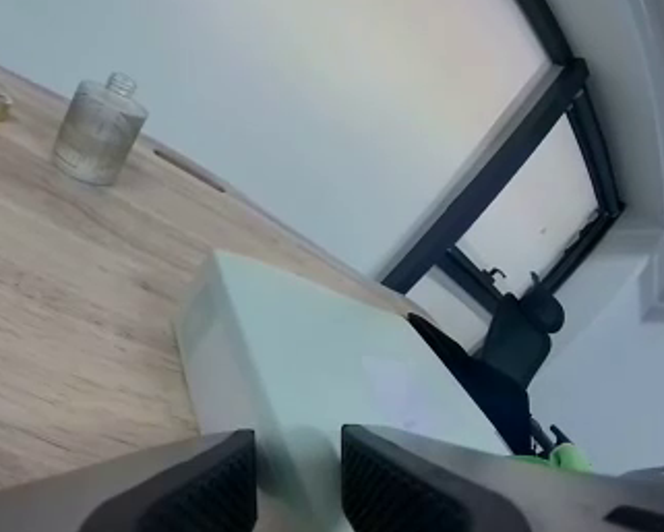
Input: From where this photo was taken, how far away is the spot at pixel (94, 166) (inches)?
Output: Somewhere near 8.4 inches.
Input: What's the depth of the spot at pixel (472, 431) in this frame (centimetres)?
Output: Looks like 19.3 centimetres.
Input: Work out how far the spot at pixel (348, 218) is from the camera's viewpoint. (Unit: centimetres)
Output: Roughly 100.6 centimetres.
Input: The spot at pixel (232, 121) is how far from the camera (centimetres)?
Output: Roughly 74.8 centimetres.
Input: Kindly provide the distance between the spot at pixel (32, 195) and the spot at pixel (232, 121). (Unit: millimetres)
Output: About 678 millimetres apart.
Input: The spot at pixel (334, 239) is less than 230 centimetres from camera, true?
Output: Yes.
